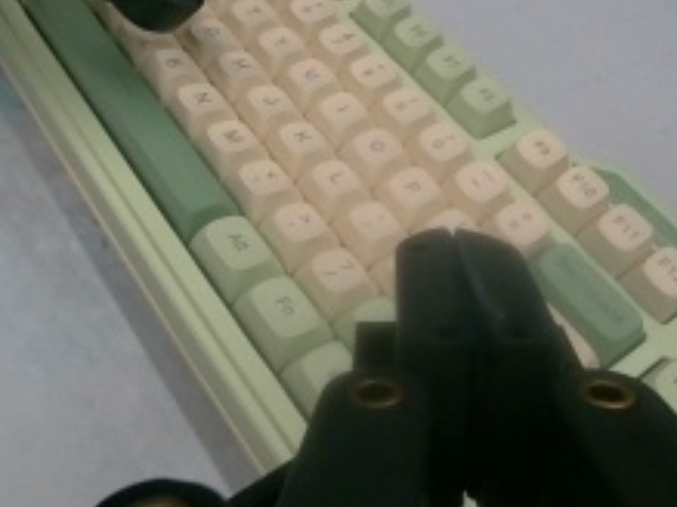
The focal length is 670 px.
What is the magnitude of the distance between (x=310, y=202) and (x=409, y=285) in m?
0.110

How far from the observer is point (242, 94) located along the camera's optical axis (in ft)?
0.733

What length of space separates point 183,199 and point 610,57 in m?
0.244

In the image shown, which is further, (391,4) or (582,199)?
(391,4)

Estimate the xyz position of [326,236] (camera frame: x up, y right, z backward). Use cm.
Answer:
(0.5, -0.3, -18.9)

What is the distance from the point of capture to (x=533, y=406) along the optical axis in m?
0.078

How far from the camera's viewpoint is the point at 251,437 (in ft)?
0.546

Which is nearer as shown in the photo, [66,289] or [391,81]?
[66,289]

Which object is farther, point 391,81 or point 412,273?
point 391,81

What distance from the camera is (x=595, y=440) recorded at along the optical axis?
6.4 cm

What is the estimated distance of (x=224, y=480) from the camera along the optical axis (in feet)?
0.565

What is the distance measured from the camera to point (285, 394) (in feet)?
0.545

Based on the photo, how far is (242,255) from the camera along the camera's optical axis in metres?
0.181

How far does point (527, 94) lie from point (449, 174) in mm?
113

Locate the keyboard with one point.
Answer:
[363, 131]

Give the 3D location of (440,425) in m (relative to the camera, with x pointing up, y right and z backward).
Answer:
(-0.021, 0.012, -0.080)

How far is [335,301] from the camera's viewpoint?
0.580ft
